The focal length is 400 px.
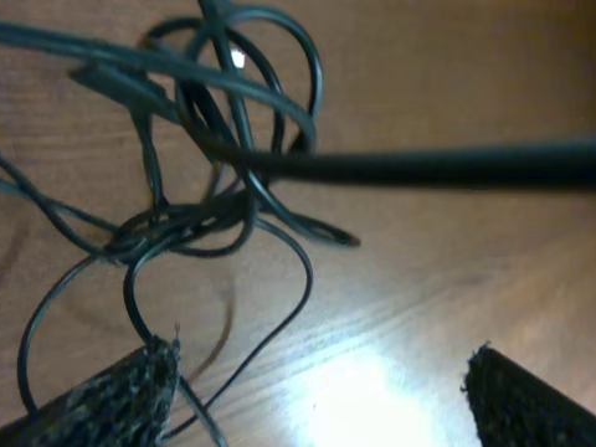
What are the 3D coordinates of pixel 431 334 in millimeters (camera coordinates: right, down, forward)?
(120, 100, 353)

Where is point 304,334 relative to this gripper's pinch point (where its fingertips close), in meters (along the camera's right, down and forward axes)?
(-0.001, 0.046, 0.194)

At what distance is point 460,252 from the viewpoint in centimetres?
37.6

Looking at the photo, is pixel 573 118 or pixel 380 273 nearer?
pixel 380 273

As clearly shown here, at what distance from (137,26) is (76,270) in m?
0.142

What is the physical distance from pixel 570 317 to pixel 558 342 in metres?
0.042

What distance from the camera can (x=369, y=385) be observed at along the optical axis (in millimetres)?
317

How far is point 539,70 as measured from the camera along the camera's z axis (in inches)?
18.08

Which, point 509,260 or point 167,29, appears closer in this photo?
point 167,29

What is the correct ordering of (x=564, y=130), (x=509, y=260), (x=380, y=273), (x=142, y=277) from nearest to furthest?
(x=142, y=277)
(x=380, y=273)
(x=509, y=260)
(x=564, y=130)

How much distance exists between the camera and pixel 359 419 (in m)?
0.311

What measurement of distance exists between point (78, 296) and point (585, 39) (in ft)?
2.179

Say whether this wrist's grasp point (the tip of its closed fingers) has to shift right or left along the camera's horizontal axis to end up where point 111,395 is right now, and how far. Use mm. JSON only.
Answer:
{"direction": "left", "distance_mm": 39}

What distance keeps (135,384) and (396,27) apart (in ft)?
1.154

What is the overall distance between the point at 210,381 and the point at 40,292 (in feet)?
0.352

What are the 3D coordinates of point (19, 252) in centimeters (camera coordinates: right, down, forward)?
(-13.8, 1.5, 21.0)

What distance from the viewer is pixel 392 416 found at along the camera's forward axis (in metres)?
0.328

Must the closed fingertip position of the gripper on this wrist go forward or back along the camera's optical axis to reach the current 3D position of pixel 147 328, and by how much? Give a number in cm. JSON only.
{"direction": "forward", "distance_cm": 14.2}

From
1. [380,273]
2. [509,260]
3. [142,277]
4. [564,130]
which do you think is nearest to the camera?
[142,277]

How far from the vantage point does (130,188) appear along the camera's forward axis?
236mm

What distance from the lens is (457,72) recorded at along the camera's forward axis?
382 millimetres

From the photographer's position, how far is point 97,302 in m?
0.226

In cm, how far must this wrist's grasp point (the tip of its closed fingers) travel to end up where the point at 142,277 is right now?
17.1

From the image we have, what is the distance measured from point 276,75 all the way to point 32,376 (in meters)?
0.221

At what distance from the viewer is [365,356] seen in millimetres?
315

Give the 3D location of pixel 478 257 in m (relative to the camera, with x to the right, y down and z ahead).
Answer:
(0.181, 0.034, 0.390)

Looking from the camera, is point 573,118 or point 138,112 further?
point 573,118
